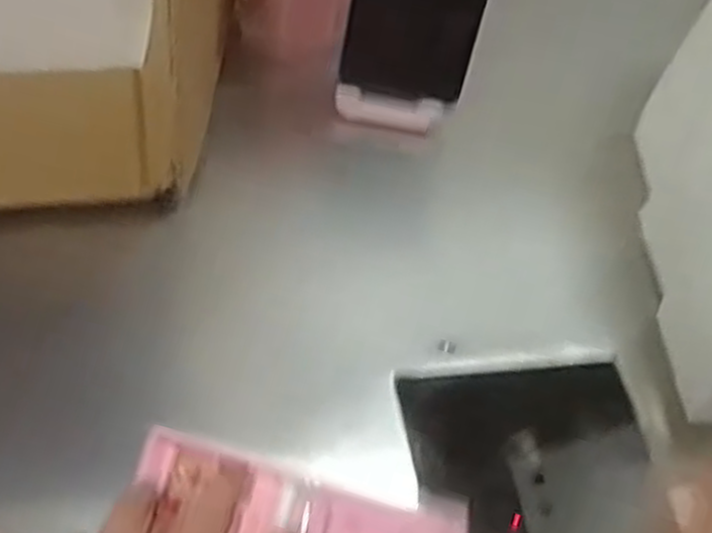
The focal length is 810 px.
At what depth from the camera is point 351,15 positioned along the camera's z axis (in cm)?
50.5

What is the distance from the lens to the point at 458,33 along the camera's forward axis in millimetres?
506

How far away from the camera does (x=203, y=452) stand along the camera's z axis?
0.393m

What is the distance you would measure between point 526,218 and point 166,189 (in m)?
0.248

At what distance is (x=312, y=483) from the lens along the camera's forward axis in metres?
0.394

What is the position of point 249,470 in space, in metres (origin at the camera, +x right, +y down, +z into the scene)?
(-0.054, 0.102, 0.389)

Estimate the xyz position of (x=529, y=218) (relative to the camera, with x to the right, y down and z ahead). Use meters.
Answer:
(0.113, -0.029, 0.579)

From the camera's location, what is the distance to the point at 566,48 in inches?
24.02

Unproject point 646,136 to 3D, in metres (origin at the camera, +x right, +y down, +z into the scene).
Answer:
(0.173, -0.076, 0.541)

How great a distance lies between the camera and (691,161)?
48.8 cm

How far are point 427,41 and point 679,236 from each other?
0.182 meters

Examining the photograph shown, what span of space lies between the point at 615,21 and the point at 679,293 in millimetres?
244

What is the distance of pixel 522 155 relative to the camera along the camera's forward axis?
0.579 meters

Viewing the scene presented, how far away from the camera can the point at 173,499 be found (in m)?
0.375

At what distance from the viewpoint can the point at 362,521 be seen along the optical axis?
388 mm

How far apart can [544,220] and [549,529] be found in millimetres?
214

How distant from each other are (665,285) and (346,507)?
8.78 inches
